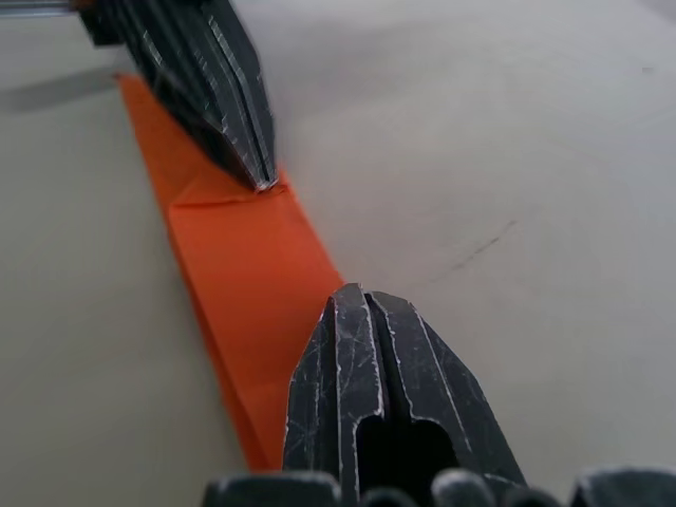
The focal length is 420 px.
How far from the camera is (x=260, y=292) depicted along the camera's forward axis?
10.6 centimetres

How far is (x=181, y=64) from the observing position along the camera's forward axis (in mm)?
114

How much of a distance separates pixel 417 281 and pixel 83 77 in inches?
5.27

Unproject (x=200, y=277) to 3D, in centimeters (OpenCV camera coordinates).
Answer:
(-3.6, 0.7, 10.7)

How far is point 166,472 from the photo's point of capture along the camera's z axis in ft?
0.265

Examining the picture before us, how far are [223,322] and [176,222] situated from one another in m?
0.034

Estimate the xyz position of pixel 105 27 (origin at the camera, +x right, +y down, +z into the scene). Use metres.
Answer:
(-0.074, -0.071, 0.130)

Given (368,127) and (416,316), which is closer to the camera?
(416,316)

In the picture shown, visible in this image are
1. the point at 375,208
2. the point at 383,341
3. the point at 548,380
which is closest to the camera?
the point at 383,341

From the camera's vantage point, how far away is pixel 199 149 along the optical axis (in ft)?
0.432

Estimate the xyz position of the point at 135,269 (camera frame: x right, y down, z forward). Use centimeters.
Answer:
(-5.3, 0.5, 10.7)

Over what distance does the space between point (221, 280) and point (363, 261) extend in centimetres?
3.9

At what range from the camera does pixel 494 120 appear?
16.2 cm

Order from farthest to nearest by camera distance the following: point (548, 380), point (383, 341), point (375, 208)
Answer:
1. point (375, 208)
2. point (548, 380)
3. point (383, 341)

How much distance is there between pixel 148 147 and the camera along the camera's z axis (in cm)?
13.1

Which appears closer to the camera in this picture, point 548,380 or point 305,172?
point 548,380

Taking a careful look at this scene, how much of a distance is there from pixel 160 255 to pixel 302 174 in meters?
0.049

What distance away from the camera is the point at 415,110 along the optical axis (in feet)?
0.516

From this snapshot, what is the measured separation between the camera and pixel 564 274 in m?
0.124

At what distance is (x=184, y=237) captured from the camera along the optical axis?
4.44 inches

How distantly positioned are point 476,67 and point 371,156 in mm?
83

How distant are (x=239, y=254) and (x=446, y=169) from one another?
2.99 inches
